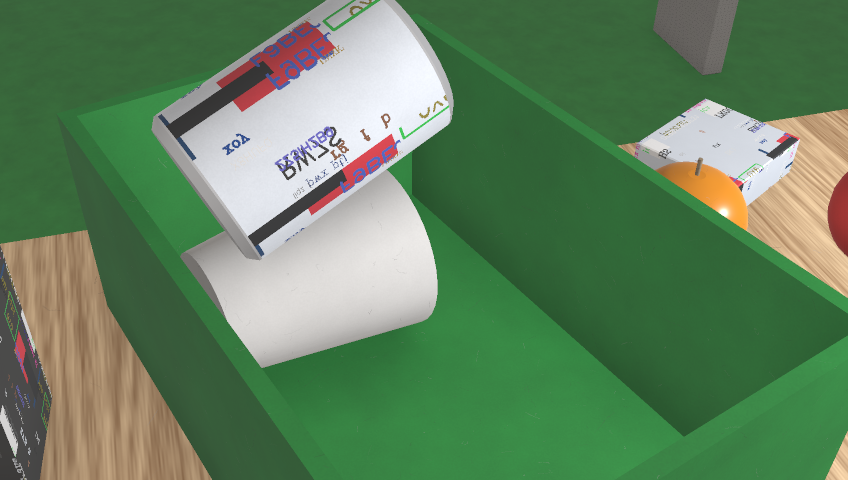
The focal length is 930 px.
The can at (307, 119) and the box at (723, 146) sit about 325 millimeters from each other.
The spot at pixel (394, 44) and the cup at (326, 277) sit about 111 millimeters from each other.
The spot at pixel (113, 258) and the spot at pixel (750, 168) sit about 374 millimeters from each other.
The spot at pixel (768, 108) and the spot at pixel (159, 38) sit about 1605 millimeters from each other.
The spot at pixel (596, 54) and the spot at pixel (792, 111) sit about 525 millimeters from each other.
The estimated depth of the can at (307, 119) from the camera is 363 millimeters.
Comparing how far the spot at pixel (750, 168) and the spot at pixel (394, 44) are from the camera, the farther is the spot at pixel (750, 168).
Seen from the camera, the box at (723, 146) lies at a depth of 587 millimeters.
